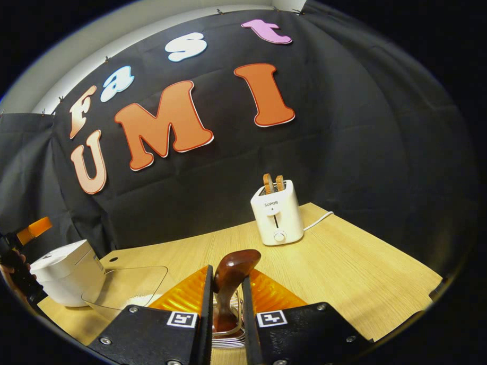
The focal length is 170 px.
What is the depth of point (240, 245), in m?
0.49
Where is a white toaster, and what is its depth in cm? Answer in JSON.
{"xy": [277, 212], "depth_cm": 39.9}
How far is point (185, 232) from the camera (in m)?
0.67
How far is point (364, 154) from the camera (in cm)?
45.6
